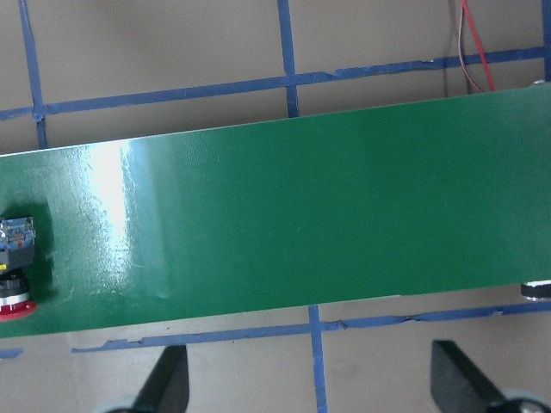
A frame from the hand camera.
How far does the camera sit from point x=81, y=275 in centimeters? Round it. 33
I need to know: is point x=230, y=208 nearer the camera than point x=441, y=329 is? yes
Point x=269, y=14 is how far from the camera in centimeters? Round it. 37
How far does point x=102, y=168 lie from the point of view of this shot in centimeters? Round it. 32
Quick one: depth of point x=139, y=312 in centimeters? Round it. 33
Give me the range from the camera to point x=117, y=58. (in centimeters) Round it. 38
